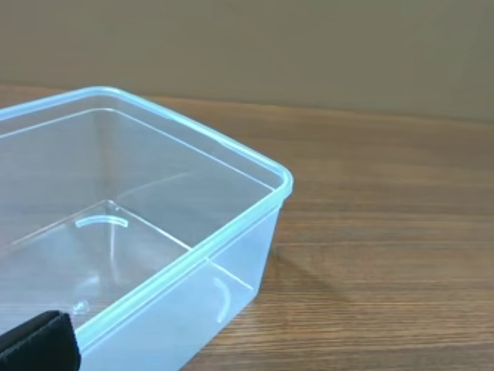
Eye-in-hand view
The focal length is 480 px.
Counting only the direction the gripper points, the container at (67,202) is ahead of the jaw tips by 24.3 cm.
To line up with the container at (67,202), the gripper must shift left.
